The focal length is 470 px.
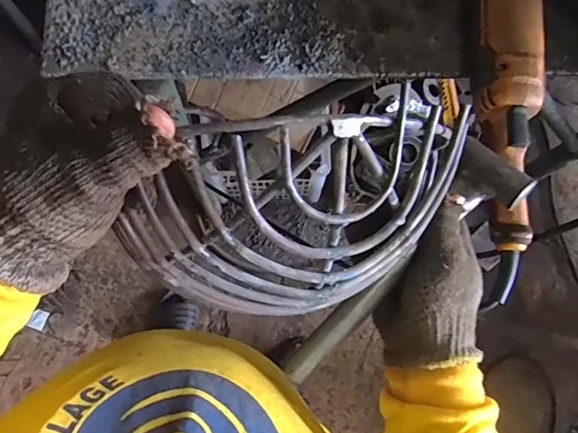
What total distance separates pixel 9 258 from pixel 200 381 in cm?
14.4

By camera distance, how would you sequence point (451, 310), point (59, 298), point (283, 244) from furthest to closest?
point (59, 298), point (451, 310), point (283, 244)

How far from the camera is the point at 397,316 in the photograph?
1.171 ft

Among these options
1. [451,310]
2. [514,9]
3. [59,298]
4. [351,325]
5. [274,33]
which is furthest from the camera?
[59,298]

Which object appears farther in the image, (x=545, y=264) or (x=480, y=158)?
(x=545, y=264)

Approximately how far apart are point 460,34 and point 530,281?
3.459ft

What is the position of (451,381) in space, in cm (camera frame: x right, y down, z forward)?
(11.4, 11.5, 33.1)

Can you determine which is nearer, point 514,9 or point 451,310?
point 451,310

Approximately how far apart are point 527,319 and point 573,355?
14.3 cm

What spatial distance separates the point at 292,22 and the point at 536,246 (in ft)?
4.087

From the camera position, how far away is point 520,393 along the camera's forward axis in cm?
129.1

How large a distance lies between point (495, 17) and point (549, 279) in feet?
3.747

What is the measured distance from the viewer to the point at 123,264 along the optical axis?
131.8 centimetres

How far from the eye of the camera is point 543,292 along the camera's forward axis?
129.9 cm

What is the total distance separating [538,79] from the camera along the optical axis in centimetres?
42.8

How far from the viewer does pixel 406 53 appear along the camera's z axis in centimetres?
49.5

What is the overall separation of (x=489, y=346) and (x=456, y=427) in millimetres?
1121

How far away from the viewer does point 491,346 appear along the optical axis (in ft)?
4.380

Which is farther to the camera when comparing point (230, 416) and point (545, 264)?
point (545, 264)

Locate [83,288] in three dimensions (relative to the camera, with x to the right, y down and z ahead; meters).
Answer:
(-0.564, 0.198, 1.304)

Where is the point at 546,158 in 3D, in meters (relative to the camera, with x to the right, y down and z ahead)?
(0.565, -0.128, 1.039)

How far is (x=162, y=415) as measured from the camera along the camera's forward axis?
0.286 metres

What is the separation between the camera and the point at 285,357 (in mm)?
1288
